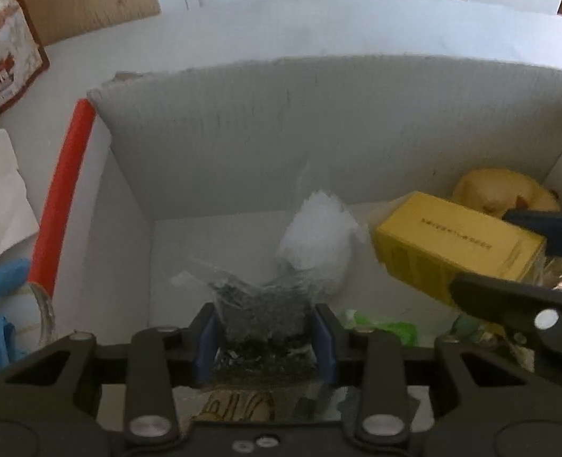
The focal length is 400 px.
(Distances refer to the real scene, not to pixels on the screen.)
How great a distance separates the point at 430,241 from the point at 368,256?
80 mm

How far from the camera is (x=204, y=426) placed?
6.0cm

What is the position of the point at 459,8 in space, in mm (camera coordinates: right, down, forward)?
(212, -257, 380)

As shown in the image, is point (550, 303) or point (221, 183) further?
point (221, 183)

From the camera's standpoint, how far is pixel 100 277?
0.519 feet

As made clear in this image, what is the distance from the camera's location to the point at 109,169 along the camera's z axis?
0.18 metres

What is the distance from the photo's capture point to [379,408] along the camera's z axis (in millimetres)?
65

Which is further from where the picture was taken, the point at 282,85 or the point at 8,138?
the point at 8,138

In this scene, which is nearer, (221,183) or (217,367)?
(217,367)

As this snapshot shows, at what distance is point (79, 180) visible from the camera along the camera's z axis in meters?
0.14

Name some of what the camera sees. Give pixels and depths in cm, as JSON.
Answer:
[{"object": "open cardboard box", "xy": [330, 134], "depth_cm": 19.7}]

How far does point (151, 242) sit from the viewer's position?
23.8 cm

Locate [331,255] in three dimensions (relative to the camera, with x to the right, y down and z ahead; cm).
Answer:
(2.6, 1.4, 20.5)

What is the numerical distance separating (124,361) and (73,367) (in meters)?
0.02

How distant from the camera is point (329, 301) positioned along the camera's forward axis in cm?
21.8

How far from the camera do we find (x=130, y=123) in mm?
176

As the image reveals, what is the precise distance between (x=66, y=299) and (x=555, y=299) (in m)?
0.16

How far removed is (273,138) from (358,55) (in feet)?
0.20
